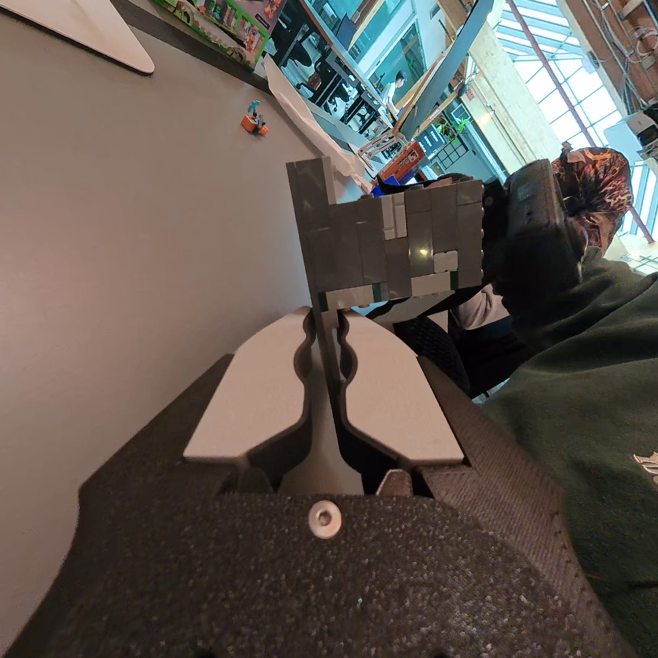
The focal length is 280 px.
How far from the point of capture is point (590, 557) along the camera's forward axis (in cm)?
17.0

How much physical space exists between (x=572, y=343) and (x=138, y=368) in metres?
0.388

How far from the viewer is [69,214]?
0.480 ft

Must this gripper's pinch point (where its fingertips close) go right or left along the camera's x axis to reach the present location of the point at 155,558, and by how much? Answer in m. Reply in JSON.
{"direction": "left", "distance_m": 0.026}

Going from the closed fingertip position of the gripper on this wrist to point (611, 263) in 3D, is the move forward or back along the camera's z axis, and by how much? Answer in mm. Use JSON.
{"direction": "forward", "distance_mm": 178}

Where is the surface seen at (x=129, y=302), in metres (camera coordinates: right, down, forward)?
(-0.105, -0.014, 0.146)

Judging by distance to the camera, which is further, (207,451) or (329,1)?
(329,1)

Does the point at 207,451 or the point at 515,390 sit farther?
the point at 515,390

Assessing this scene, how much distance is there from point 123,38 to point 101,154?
17.9 cm

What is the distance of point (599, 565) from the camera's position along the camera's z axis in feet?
0.543

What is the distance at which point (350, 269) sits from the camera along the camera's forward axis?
11.0 cm

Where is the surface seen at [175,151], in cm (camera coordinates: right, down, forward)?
(-13.1, -15.1, 23.4)

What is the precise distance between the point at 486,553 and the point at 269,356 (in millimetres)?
72

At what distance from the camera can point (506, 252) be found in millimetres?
165

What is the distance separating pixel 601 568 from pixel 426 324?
30.5cm

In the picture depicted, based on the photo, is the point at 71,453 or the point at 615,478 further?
the point at 615,478

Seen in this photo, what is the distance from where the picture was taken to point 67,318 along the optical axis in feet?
0.405

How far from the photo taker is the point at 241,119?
1.197 ft

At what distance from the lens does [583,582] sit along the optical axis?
0.046 meters

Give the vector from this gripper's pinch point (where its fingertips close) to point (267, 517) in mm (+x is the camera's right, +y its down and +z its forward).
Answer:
(-10, 43, -95)

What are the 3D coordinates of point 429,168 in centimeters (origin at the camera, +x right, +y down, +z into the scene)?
(181.1, -289.4, 498.6)

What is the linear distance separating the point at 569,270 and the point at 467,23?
3.702 feet

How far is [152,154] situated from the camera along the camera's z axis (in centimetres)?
21.3

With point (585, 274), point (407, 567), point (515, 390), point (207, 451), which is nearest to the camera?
point (407, 567)

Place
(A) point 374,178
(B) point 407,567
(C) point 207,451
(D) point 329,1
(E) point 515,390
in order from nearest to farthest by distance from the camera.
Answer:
(B) point 407,567, (C) point 207,451, (E) point 515,390, (A) point 374,178, (D) point 329,1

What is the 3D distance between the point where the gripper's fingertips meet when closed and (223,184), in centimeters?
19.9

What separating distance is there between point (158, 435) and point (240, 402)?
0.066 ft
